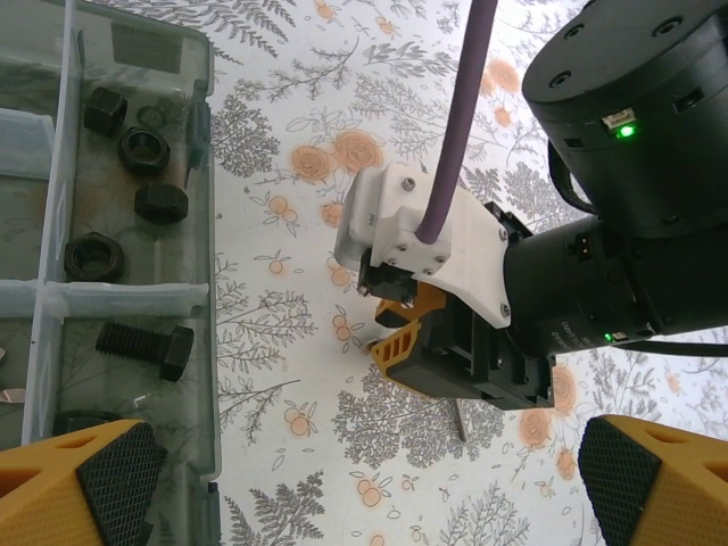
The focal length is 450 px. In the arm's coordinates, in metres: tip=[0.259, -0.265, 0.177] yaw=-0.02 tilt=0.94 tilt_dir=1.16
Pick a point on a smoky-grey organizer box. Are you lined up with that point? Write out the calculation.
Smoky-grey organizer box: pixel (51, 358)
Going straight down, the gripper lands at: (223, 453)
Error right in the picture ≈ -0.080 m
Error up in the picture ≈ 0.036 m
Picture right, in the arm's axes = (cos(yaw), sin(yaw)) = (cos(-0.02), sin(-0.02)) = (1.000, -0.020)
Picture up, in the arm's axes = (-sin(yaw), cos(yaw)) = (0.020, 1.000)
Move = error right · picture right + error up · picture up = -0.080 · (1.000, -0.020) + 0.036 · (0.020, 1.000) = (-0.079, 0.038) m
New position = tip + move = (0.259, -0.265) + (-0.079, 0.038) = (0.180, -0.227) m
Length of the move = √((-0.079)² + 0.038²) = 0.088 m
Lined up (within 0.02 m)? 0.088 ≥ 0.02, so no
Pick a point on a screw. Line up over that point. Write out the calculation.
Screw: pixel (120, 340)
Going straight down, the gripper lands at: (223, 453)
Error right in the picture ≈ -0.056 m
Error up in the picture ≈ 0.049 m
Picture right, in the arm's axes = (cos(yaw), sin(yaw)) = (cos(-0.02), sin(-0.02)) = (1.000, -0.020)
Picture up, in the arm's axes = (-sin(yaw), cos(yaw)) = (0.020, 1.000)
Move = error right · picture right + error up · picture up = -0.056 · (1.000, -0.020) + 0.049 · (0.020, 1.000) = (-0.055, 0.050) m
New position = tip + move = (0.259, -0.265) + (-0.055, 0.050) = (0.204, -0.215) m
Length of the move = √((-0.055)² + 0.050²) = 0.074 m
Lined up already (within 0.02 m)? 0.074 ≥ 0.02, so no
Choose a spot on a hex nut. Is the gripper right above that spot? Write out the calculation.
Hex nut: pixel (145, 152)
Going straight down, the gripper lands at: (223, 453)
Error right in the picture ≈ -0.063 m
Error up in the picture ≈ 0.158 m
Picture right, in the arm's axes = (cos(yaw), sin(yaw)) = (cos(-0.02), sin(-0.02)) = (1.000, -0.020)
Picture up, in the arm's axes = (-sin(yaw), cos(yaw)) = (0.020, 1.000)
Move = error right · picture right + error up · picture up = -0.063 · (1.000, -0.020) + 0.158 · (0.020, 1.000) = (-0.060, 0.159) m
New position = tip + move = (0.259, -0.265) + (-0.060, 0.159) = (0.199, -0.106) m
Length of the move = √((-0.060)² + 0.159²) = 0.170 m
Lined up (within 0.02 m)? 0.170 ≥ 0.02, so no
